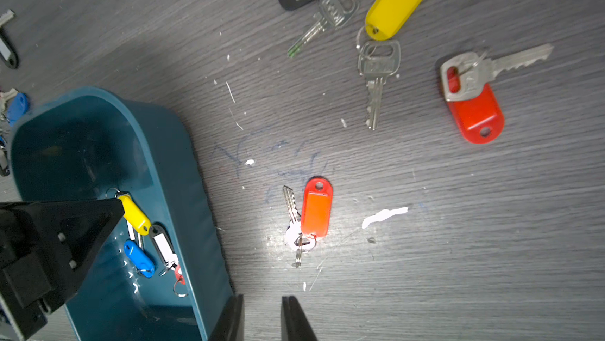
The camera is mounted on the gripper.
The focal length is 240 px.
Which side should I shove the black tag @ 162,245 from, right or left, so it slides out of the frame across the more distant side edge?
left
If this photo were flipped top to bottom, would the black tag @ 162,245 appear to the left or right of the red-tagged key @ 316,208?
left
